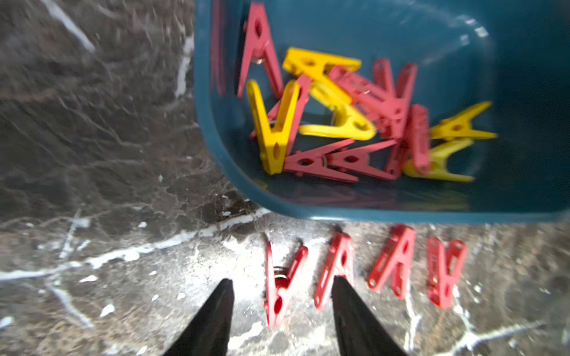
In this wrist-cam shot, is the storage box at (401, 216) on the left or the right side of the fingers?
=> right
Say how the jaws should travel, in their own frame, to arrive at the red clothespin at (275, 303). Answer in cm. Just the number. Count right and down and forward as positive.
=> (-0.3, 5.7, 2.7)
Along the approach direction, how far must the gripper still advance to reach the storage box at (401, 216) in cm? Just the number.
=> 1.2
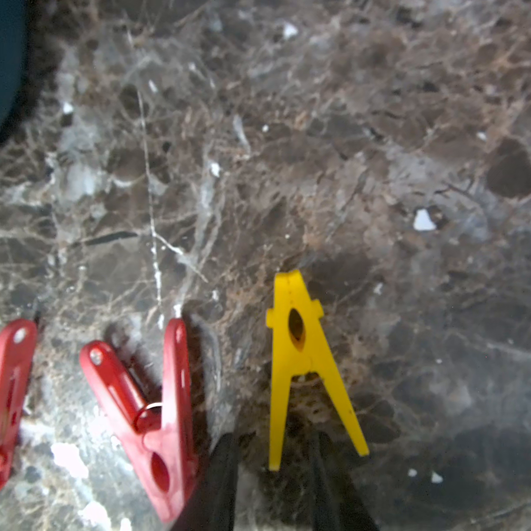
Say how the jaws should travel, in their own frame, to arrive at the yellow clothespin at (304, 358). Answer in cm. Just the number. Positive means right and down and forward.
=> (0.9, -2.9, 0.4)
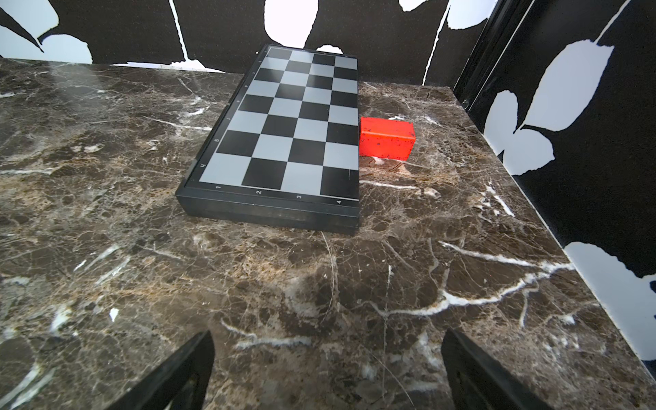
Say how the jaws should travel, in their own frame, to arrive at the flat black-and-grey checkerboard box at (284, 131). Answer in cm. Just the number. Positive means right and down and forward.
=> (-4.1, -5.1, 17.4)
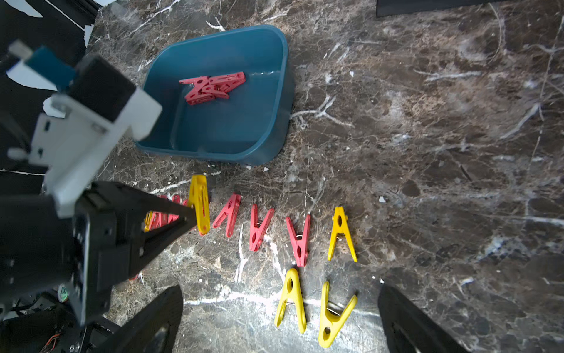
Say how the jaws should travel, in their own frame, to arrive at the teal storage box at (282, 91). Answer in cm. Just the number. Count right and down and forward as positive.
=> (0.2, -7.2, 18.0)
